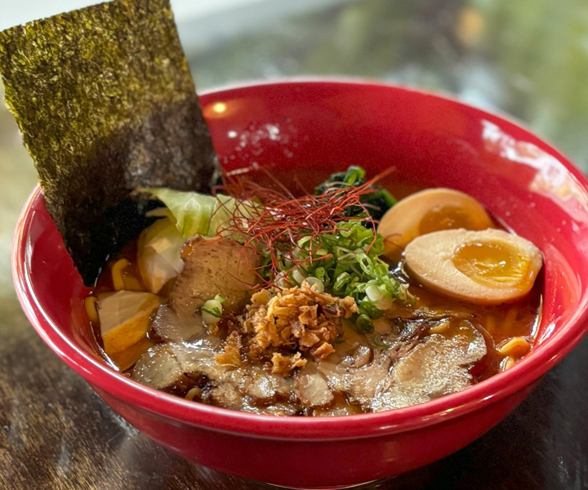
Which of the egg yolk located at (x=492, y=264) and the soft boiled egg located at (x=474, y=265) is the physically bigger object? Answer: soft boiled egg
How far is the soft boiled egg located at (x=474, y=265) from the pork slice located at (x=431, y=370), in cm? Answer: 6.4
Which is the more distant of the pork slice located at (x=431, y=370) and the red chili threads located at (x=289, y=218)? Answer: red chili threads
